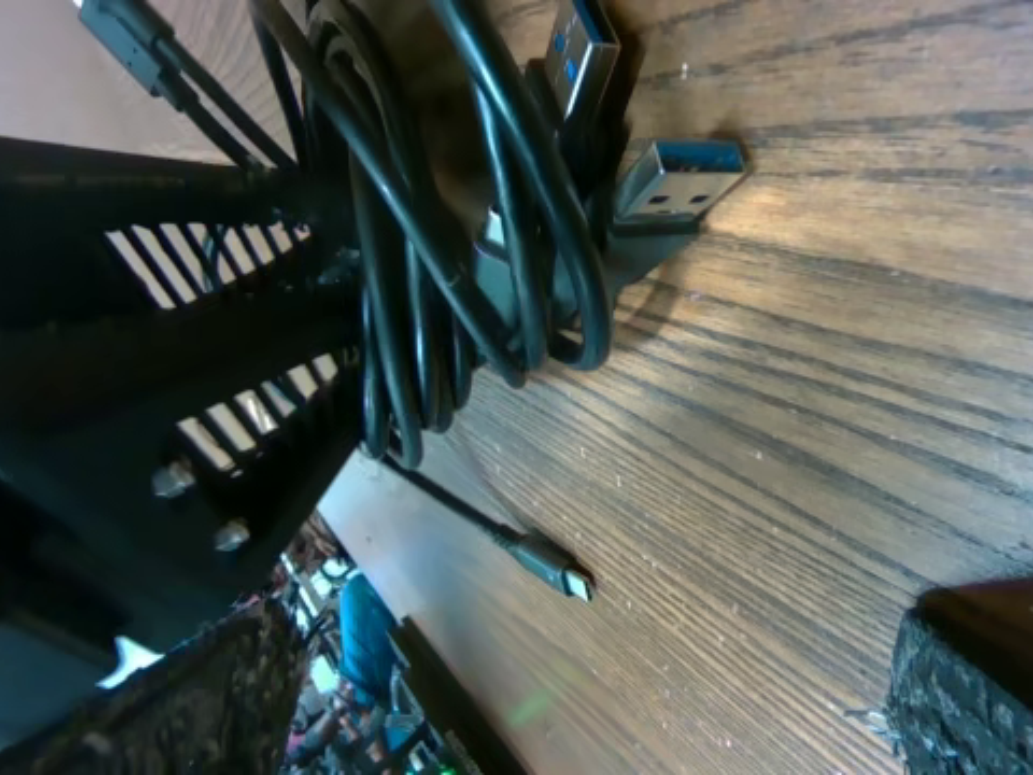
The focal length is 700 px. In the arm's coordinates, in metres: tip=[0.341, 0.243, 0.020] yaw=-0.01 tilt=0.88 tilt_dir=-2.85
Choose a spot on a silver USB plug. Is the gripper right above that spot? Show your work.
Silver USB plug: pixel (584, 44)
Spot straight below the gripper: (768, 517)
Gap right in the picture ≈ -0.035 m
Gap up in the picture ≈ 0.065 m
Picture right, in the arm's axes = (cos(yaw), sin(yaw)) = (cos(-0.01), sin(-0.01)) = (1.000, -0.010)
Picture up, in the arm's axes = (-sin(yaw), cos(yaw)) = (0.010, 1.000)
Move = gap right * picture right + gap up * picture up = -0.035 * (1.000, -0.010) + 0.065 * (0.010, 1.000) = (-0.034, 0.065) m
Target = tip + move = (0.341, 0.243) + (-0.034, 0.065) = (0.307, 0.308) m
Length of the move = sqrt((-0.034)^2 + 0.065^2) = 0.073 m
Lined up (within 0.02 m)? 0.073 >= 0.02, so no
